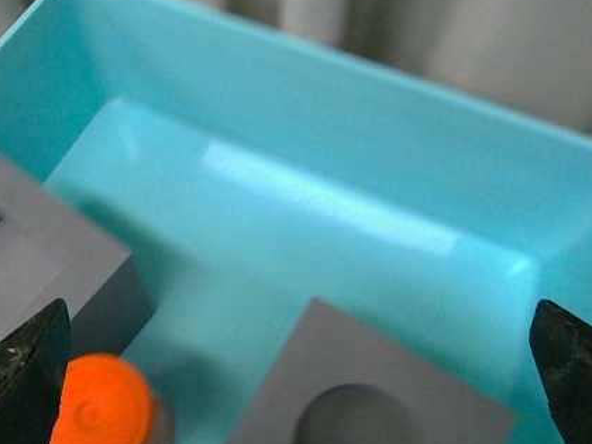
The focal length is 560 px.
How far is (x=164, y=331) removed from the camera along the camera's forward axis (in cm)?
30.6

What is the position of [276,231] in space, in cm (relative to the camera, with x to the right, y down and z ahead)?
(-1.2, 0.6, 34.0)

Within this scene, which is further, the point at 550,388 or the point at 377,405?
the point at 377,405

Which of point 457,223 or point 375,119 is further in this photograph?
point 457,223

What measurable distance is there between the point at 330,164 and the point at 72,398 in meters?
0.200

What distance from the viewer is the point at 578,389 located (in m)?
0.092

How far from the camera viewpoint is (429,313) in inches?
12.78

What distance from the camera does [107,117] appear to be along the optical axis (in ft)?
1.214

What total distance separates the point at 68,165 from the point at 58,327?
28.7 cm

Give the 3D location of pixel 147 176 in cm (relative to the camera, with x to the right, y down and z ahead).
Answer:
(-9.5, -2.9, 35.1)

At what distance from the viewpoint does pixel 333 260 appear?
335 millimetres

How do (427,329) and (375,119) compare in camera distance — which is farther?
(427,329)

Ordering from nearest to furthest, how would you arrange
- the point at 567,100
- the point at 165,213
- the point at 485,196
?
the point at 567,100 → the point at 485,196 → the point at 165,213

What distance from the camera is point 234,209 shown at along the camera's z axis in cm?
34.5

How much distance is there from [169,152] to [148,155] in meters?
0.014

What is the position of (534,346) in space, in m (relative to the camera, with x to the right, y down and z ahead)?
(0.042, 0.022, 0.105)

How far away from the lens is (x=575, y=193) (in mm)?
289

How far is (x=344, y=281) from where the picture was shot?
12.97 inches

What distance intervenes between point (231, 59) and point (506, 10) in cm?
13.9

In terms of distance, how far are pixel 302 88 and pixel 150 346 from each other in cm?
16.2

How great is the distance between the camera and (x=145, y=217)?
13.31 inches

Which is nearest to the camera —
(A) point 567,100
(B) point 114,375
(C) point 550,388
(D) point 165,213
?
(C) point 550,388

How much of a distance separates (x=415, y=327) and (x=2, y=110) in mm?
255
